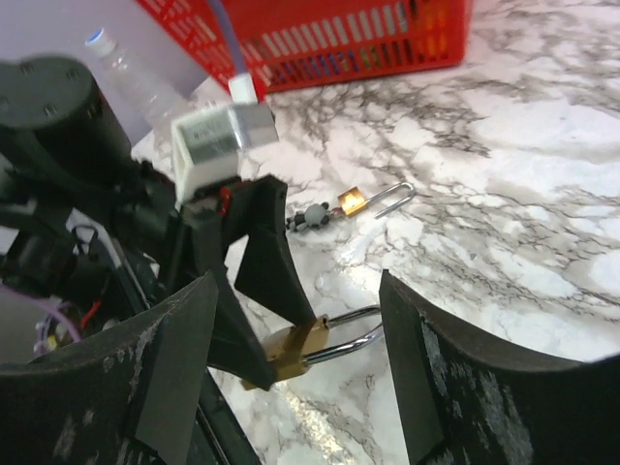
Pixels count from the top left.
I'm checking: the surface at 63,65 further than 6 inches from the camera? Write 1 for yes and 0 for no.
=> 1
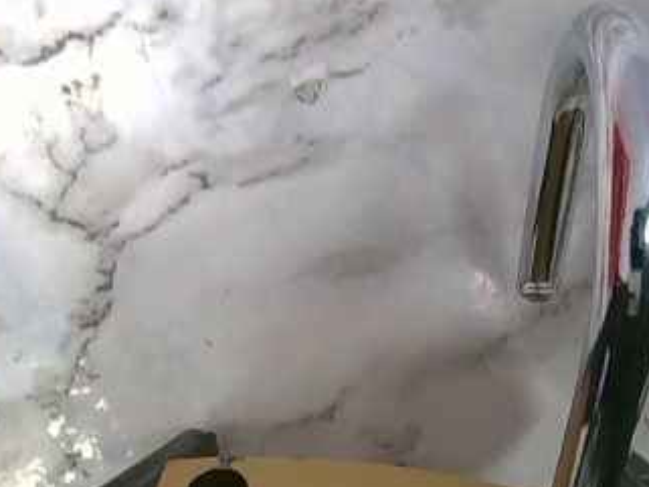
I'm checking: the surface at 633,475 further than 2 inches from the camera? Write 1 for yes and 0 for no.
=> 1
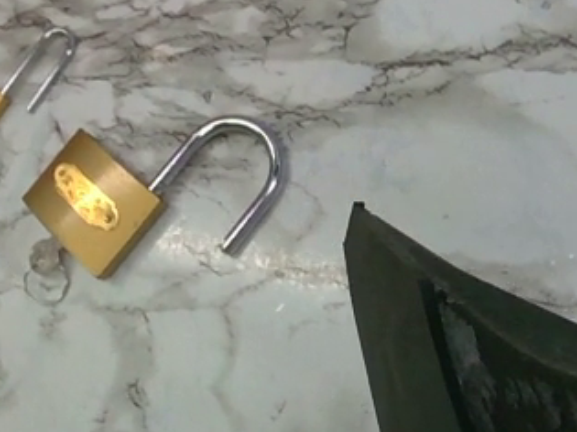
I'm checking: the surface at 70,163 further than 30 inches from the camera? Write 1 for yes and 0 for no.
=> 0
